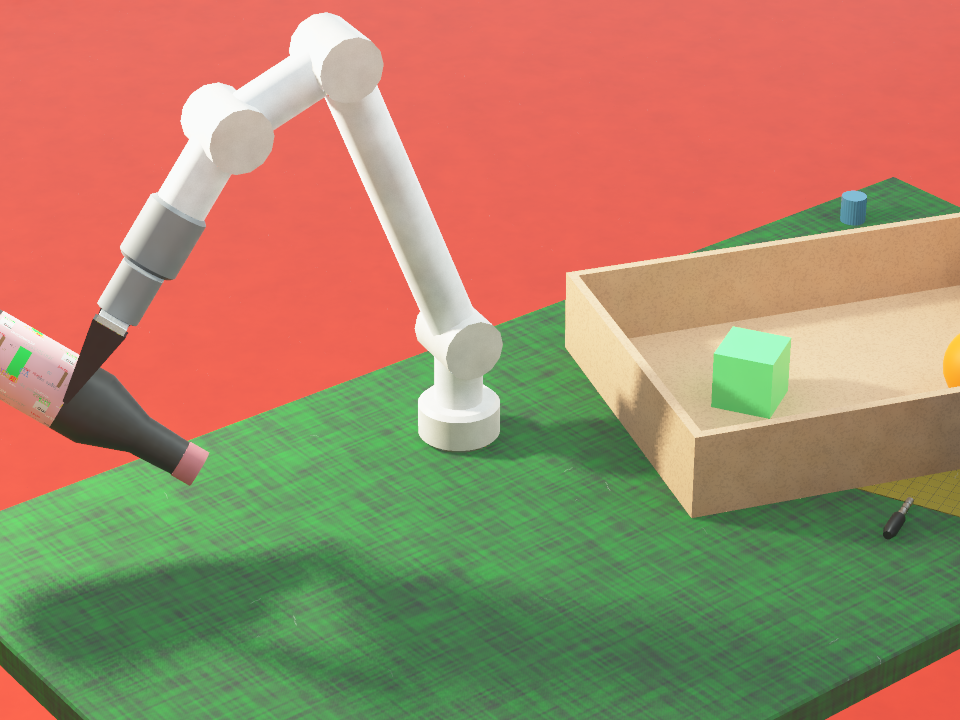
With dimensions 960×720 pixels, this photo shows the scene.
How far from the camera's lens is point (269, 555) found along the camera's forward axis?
202.2cm

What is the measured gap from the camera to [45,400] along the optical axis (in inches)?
76.99

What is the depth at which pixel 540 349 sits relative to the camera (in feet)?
7.59

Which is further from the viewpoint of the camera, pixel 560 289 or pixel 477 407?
pixel 560 289

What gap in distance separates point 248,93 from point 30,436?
5.101 ft

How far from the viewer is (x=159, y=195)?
1.95 metres

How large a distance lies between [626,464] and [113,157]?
2.20 m

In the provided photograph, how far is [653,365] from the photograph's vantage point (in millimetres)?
2279

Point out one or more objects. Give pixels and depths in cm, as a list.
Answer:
- bottle (91, 409): 195.8 cm
- cap (853, 208): 252.4 cm

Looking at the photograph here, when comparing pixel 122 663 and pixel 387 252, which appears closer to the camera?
pixel 122 663

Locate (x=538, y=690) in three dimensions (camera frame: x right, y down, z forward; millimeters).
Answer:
(42, 240, 1867)

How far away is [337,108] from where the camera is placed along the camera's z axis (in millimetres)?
1975

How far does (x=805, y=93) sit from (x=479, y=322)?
2.40 metres

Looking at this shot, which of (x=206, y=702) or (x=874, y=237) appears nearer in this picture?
(x=206, y=702)

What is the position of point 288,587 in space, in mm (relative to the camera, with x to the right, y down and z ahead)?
(-147, 175, 1983)

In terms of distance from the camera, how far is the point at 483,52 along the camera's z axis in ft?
14.98

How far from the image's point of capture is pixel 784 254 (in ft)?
7.66

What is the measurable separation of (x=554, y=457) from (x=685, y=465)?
0.14 meters
